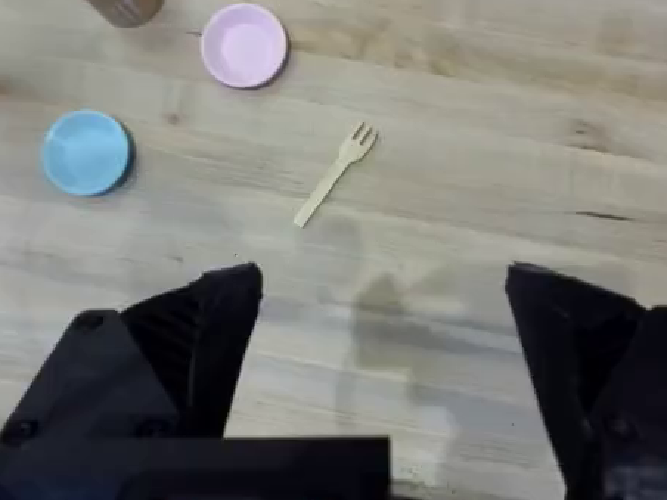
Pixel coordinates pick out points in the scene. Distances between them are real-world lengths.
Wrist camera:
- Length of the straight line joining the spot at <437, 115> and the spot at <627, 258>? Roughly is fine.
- The direct distance between the spot at <437, 115> and the spot at <627, 258> works out to 0.21 m.
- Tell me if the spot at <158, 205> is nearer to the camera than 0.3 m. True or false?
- false
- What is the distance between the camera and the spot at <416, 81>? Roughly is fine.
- Along the camera's viewing axis, the spot at <416, 81> is 0.49 m out.
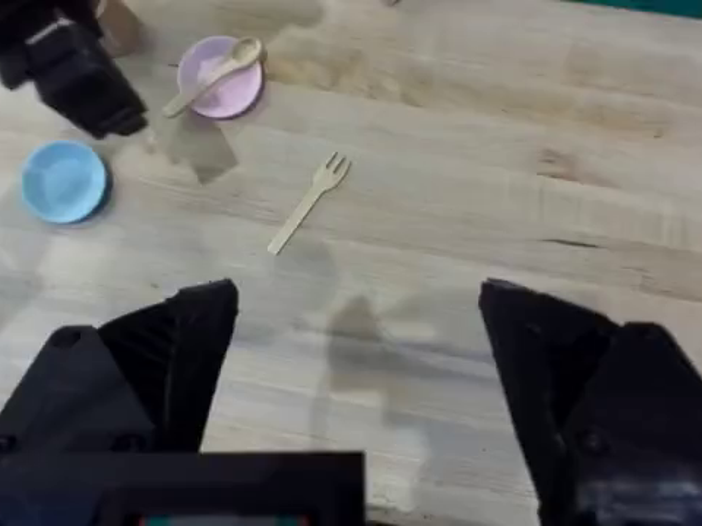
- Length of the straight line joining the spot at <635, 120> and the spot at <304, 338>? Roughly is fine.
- The direct distance between the spot at <635, 120> and the spot at <304, 338> works out to 0.37 m.
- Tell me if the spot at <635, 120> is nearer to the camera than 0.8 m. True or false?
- true
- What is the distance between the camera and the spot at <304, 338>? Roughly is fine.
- Along the camera's viewing axis, the spot at <304, 338> is 0.49 m out.
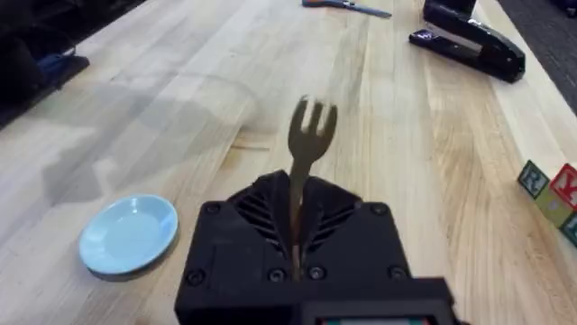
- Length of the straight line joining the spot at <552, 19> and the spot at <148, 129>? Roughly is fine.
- The direct distance between the spot at <552, 19> and the spot at <148, 129> works out to 3.87 m.
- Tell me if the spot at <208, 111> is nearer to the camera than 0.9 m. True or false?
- true
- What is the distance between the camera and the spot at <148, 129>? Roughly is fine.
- Along the camera's viewing axis, the spot at <148, 129> is 0.40 m out.
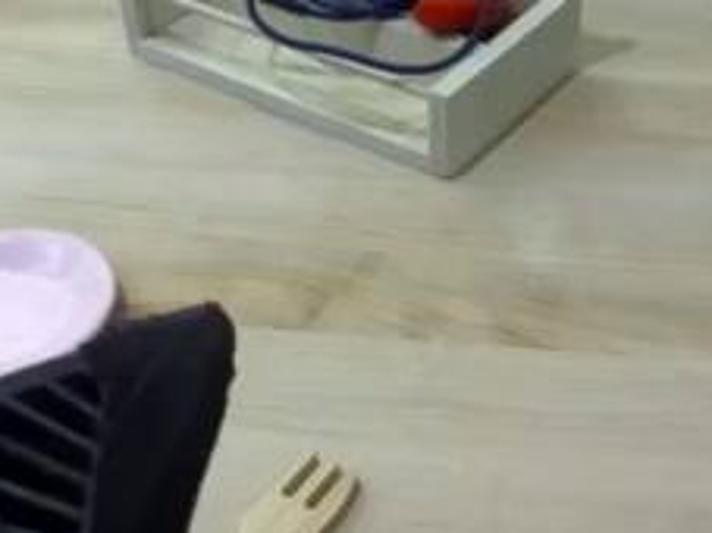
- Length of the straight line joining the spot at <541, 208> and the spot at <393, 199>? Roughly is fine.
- The direct distance between the spot at <541, 208> and the spot at <393, 199> works out to 0.06 m.
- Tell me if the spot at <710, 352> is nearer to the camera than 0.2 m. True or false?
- false
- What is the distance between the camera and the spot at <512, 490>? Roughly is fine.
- Along the camera's viewing axis, the spot at <512, 490> is 0.35 m out.
